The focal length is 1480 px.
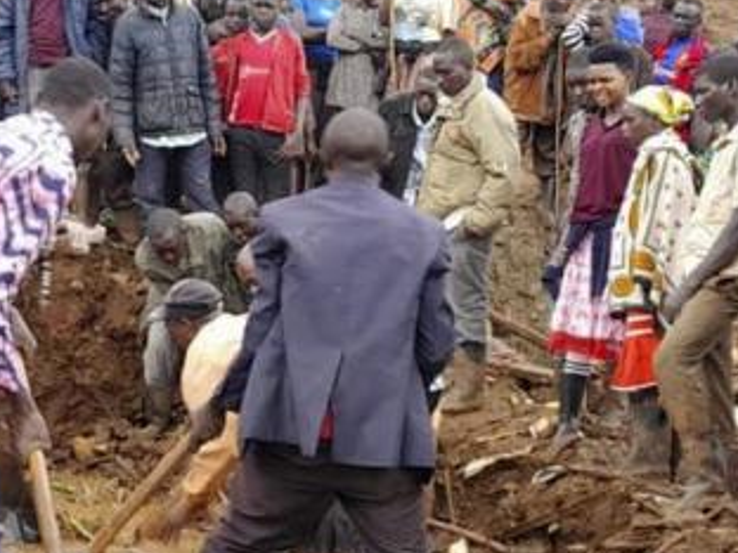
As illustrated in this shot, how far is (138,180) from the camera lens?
9.75 metres

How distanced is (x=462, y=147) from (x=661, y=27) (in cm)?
397

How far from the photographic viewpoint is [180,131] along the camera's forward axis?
9605mm

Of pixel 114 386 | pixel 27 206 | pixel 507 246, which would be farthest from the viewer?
pixel 507 246

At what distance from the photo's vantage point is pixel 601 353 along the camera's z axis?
24.8ft

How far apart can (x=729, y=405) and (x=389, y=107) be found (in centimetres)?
419

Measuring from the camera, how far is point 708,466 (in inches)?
270

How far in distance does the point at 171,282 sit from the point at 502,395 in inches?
81.8

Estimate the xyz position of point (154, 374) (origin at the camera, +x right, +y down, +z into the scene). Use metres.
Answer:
(-1.22, 0.56, 8.37)

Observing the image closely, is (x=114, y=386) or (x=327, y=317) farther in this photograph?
(x=114, y=386)

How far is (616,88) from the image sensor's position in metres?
7.37

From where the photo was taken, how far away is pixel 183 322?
271 inches

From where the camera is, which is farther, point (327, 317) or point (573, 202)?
point (573, 202)

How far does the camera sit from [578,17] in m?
10.4

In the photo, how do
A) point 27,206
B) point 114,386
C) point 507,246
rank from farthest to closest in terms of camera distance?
1. point 507,246
2. point 114,386
3. point 27,206

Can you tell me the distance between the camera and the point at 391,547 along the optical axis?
445 centimetres

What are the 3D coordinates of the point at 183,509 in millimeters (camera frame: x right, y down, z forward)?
(-725, 910, 5724)

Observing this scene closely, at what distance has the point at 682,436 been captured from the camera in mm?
6831

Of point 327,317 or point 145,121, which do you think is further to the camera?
point 145,121

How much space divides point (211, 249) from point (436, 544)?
7.60 ft

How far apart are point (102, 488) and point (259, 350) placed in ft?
13.4

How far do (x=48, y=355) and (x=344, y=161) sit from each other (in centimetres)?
513

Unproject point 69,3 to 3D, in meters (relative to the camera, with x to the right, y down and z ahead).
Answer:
(-1.96, -1.79, 9.70)
